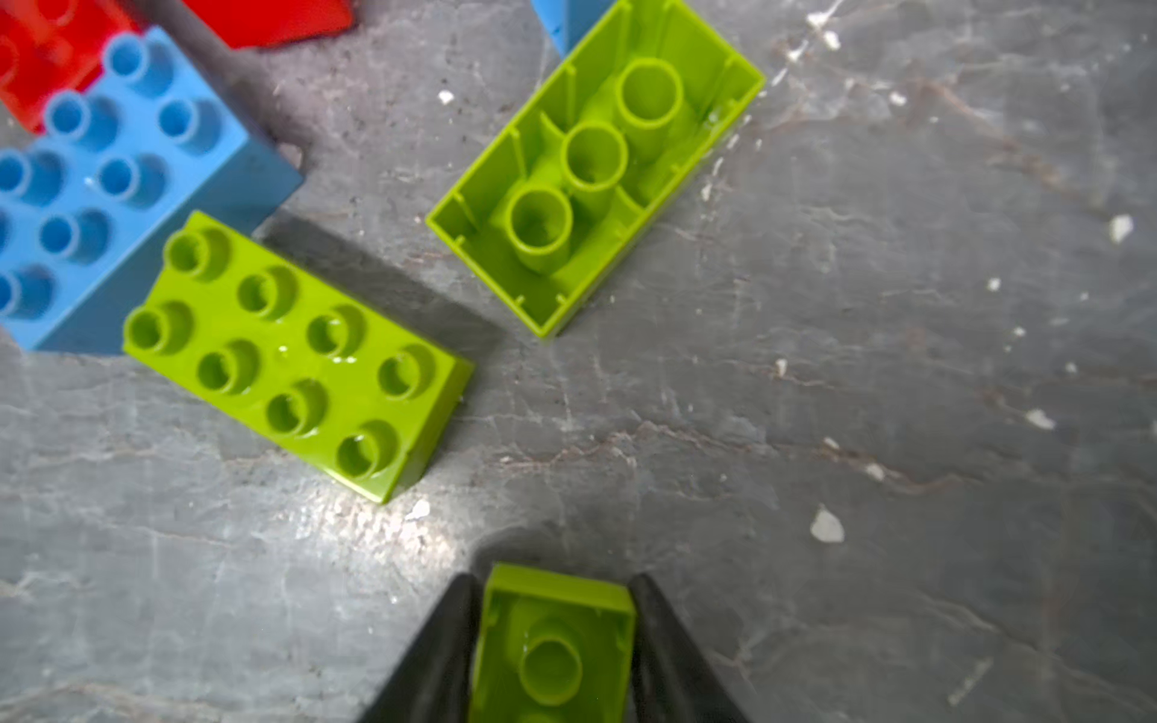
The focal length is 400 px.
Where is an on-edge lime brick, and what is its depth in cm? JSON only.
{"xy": [556, 638], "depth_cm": 8.1}
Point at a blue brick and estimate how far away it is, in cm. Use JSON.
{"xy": [146, 154], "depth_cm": 8.5}
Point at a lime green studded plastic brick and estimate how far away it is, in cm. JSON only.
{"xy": [259, 337], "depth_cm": 8.2}
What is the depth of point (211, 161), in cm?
8.5
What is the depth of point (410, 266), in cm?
10.2
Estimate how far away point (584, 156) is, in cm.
8.4
